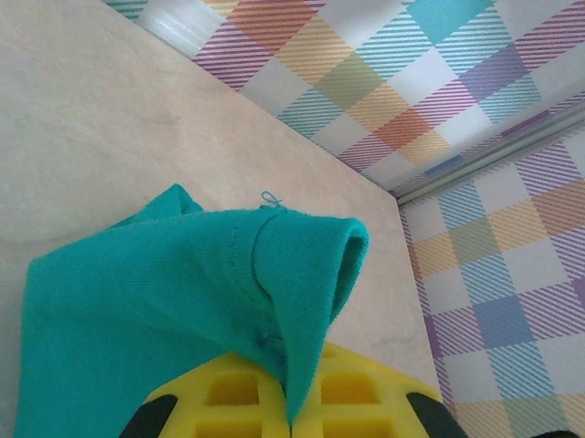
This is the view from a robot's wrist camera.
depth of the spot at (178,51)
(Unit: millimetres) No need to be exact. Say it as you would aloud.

five hundred eleven millimetres

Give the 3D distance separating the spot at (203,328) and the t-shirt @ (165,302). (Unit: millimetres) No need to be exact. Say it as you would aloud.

fifteen millimetres

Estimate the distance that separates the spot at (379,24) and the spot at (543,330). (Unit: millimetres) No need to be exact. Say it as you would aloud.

five hundred ninety-five millimetres

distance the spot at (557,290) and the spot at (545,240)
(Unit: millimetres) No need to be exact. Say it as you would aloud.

ninety-six millimetres

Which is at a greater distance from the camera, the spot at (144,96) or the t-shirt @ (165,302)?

the spot at (144,96)

